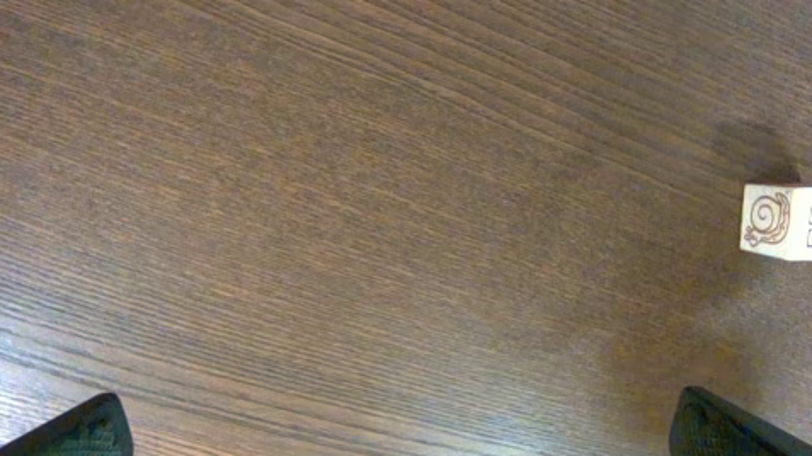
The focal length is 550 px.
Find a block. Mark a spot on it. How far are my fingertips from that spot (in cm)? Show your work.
Where the fingertips would meet: pixel (399, 421), depth ≈ 9.5 cm
Block: pixel (799, 222), depth ≈ 22.3 cm
Forward = object depth − fingertip depth = 22.3 − 9.5 = 12.8 cm
Right of the fingertips ≈ 16.2 cm
Down from the fingertips ≈ -3.5 cm
Distance = √(forward² + right² + down²) = √(12.8² + 16.2² + (-3.5)²) = 20.9 cm
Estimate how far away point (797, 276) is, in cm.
26.0
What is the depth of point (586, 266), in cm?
24.9
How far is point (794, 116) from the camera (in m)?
0.250
